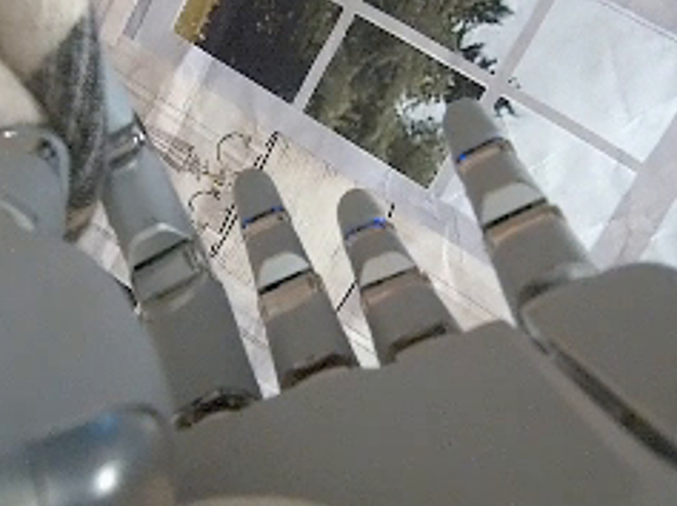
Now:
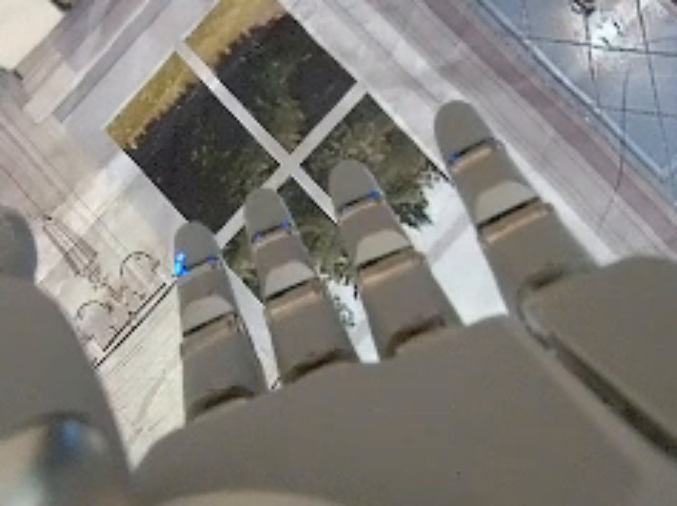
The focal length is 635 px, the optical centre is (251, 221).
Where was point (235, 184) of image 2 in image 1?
[304, 40]
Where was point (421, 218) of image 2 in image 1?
[500, 11]
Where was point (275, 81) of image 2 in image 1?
out of view
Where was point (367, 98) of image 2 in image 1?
out of view
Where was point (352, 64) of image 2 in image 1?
out of view
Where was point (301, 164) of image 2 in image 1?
out of view
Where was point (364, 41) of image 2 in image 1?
out of view
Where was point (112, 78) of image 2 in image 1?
out of view
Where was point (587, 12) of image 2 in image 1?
out of view
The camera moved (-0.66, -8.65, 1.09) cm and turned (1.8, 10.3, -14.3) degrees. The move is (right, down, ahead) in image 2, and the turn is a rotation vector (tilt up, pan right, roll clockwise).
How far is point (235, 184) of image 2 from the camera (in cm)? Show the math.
In image 1: (304, 40)
Lens distortion: small, but non-square pixels can throw off triangulation
Estimated depth ≈ 50.1 cm
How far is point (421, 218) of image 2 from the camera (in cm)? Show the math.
In image 1: (500, 11)
Lens distortion: small, but non-square pixels can throw off triangulation
Estimated depth ≈ 49.2 cm
